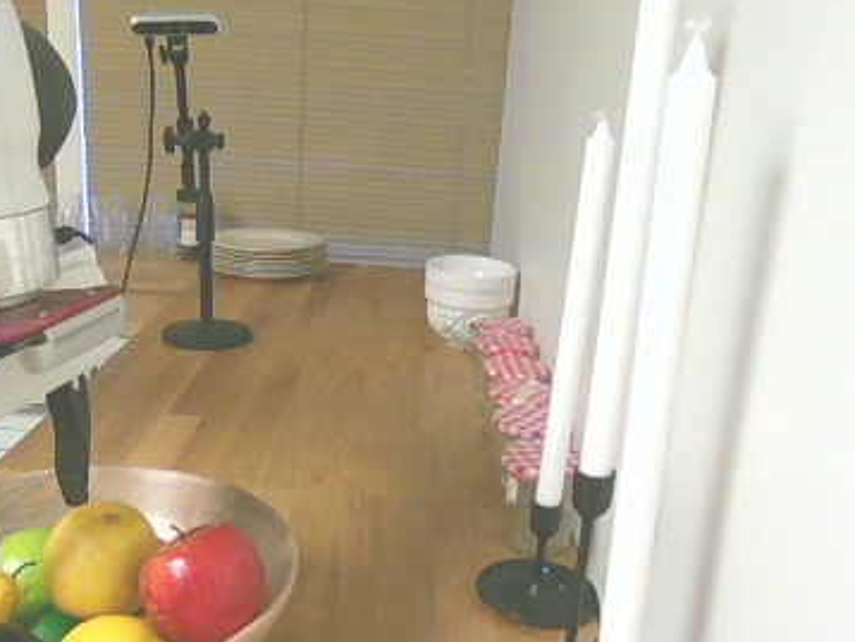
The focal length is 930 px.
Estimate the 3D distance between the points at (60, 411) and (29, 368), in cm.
5.7
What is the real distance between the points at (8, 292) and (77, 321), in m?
0.091
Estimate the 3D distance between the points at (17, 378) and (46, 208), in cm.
10.6
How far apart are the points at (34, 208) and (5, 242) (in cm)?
3.0
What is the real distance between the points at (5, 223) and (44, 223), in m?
0.028
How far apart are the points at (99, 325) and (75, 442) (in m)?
0.082
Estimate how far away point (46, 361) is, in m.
0.593
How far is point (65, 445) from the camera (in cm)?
63.9
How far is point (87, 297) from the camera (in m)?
0.625
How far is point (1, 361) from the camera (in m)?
0.557
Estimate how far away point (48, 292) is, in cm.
58.7
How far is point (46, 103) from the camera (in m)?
0.609
